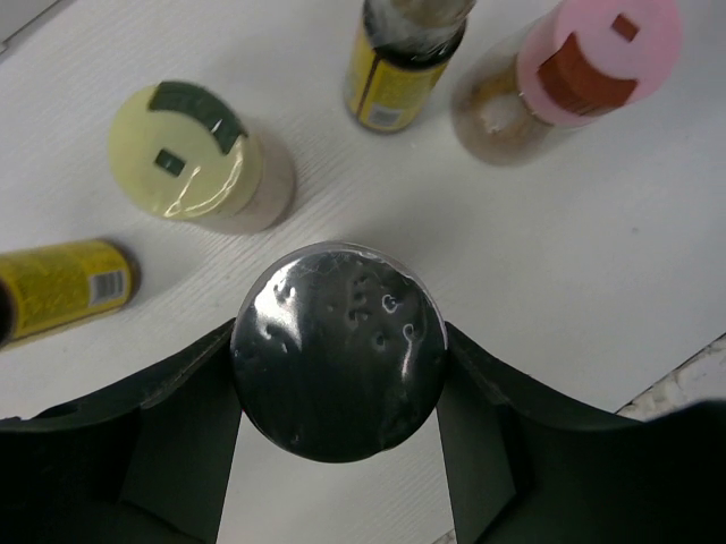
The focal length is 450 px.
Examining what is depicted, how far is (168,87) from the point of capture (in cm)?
14.6

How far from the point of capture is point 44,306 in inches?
6.83

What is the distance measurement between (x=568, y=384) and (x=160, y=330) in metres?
0.255

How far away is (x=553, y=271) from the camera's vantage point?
0.271 m

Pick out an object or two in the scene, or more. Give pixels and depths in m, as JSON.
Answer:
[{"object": "dark-capped bottle", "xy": [335, 375], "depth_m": 0.111}]

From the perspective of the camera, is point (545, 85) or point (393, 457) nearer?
point (545, 85)

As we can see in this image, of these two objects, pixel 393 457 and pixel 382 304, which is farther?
pixel 393 457

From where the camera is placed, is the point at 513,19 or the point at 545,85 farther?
the point at 513,19

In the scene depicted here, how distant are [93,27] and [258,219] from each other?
0.466ft

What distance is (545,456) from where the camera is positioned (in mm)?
56

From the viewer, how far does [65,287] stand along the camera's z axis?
18.7 centimetres

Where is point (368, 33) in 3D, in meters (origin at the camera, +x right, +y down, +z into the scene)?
(0.003, -0.085, 0.151)

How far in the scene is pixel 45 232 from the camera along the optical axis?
249 millimetres

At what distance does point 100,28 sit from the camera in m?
0.237

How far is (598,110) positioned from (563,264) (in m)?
0.126

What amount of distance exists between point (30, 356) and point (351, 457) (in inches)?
9.40

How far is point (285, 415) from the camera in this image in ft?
0.368

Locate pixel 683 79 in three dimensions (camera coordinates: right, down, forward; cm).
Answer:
(19.4, -11.9, 26.1)
